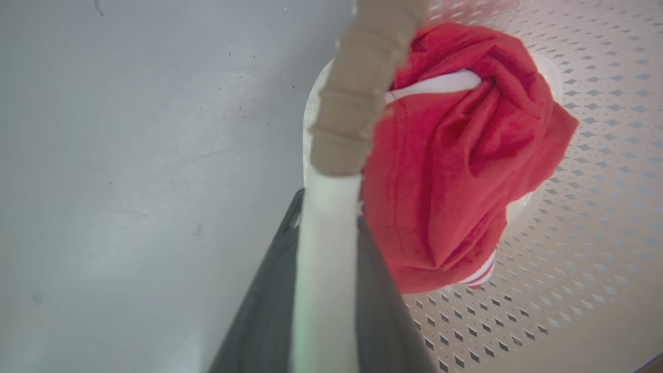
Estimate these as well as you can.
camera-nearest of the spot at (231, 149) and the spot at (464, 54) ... spot at (464, 54)
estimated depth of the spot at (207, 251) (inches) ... 13.9
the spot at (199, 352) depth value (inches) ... 15.8
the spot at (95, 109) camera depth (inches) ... 11.2
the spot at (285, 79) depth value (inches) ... 12.1
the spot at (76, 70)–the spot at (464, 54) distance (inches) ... 15.4
